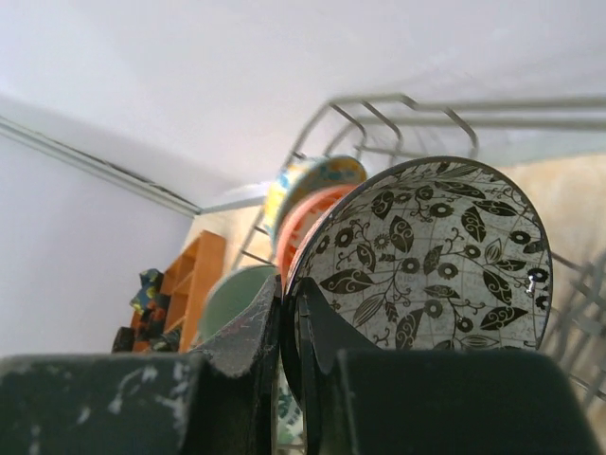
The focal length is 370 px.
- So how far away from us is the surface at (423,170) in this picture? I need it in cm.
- 14.4 cm.
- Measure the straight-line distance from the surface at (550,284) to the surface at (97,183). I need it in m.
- 0.954 m.
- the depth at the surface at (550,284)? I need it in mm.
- 163 mm.
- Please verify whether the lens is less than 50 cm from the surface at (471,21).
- Yes.
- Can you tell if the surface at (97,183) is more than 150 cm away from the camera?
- No.
